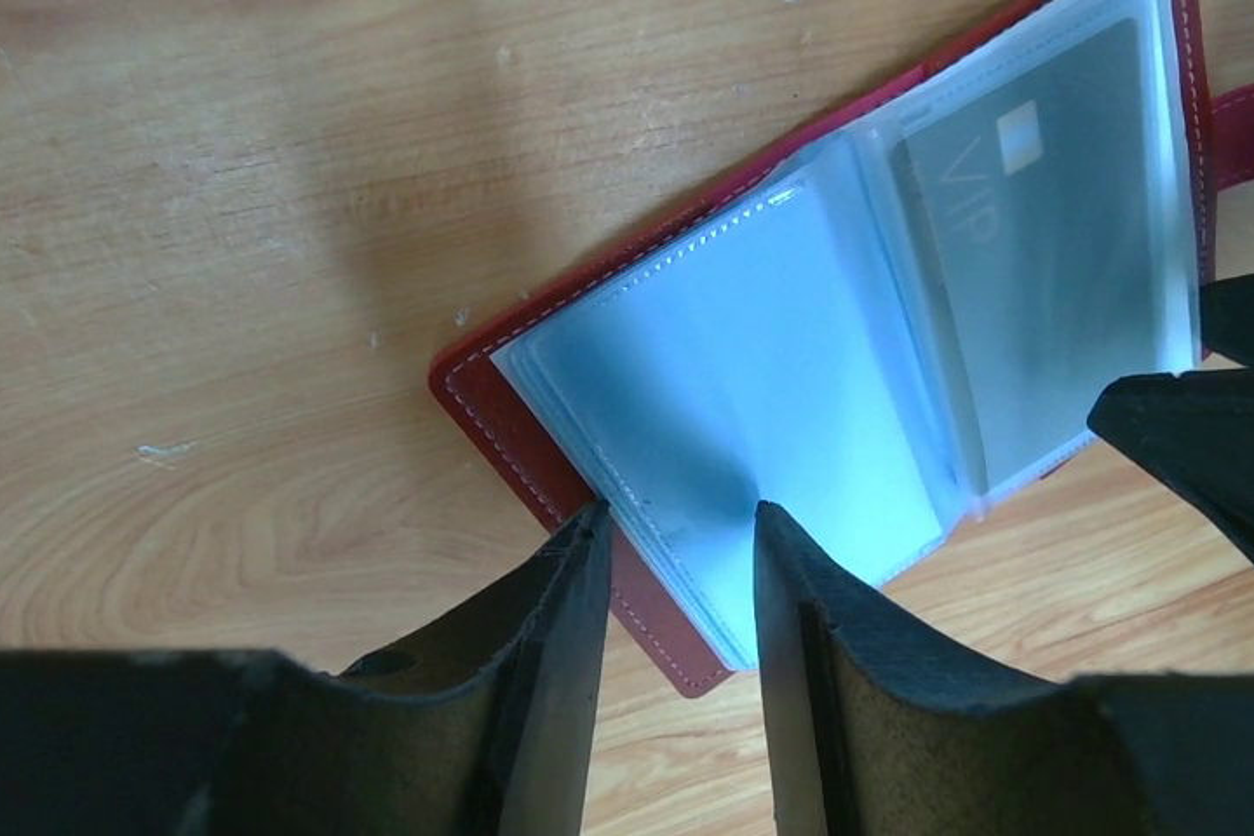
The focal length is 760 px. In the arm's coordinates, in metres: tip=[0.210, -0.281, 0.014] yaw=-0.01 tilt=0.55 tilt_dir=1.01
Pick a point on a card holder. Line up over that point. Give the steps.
Card holder: pixel (845, 361)
Spot straight below the gripper: (680, 513)
Offset right in the picture ≈ 0.033 m
Offset up in the picture ≈ 0.029 m
Picture right, in the arm's axes = (cos(yaw), sin(yaw)) = (cos(-0.01), sin(-0.01)) = (1.000, -0.010)
Picture up, in the arm's axes = (-sin(yaw), cos(yaw)) = (0.010, 1.000)
Move = offset right * picture right + offset up * picture up = 0.033 * (1.000, -0.010) + 0.029 * (0.010, 1.000) = (0.033, 0.029) m
Goal = tip + move = (0.210, -0.281) + (0.033, 0.029) = (0.243, -0.252) m
Length of the move = sqrt(0.033^2 + 0.029^2) = 0.044 m
Lined up before moving (within 0.02 m)? 0.044 >= 0.02, so no
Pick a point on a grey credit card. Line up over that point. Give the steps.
Grey credit card: pixel (1019, 175)
Spot straight below the gripper: (680, 513)
Offset right in the picture ≈ 0.064 m
Offset up in the picture ≈ 0.064 m
Picture right, in the arm's axes = (cos(yaw), sin(yaw)) = (cos(-0.01), sin(-0.01)) = (1.000, -0.010)
Picture up, in the arm's axes = (-sin(yaw), cos(yaw)) = (0.010, 1.000)
Move = offset right * picture right + offset up * picture up = 0.064 * (1.000, -0.010) + 0.064 * (0.010, 1.000) = (0.065, 0.063) m
Goal = tip + move = (0.210, -0.281) + (0.065, 0.063) = (0.275, -0.218) m
Length of the move = sqrt(0.065^2 + 0.063^2) = 0.091 m
Lined up before moving (within 0.02 m)? 0.091 >= 0.02, so no
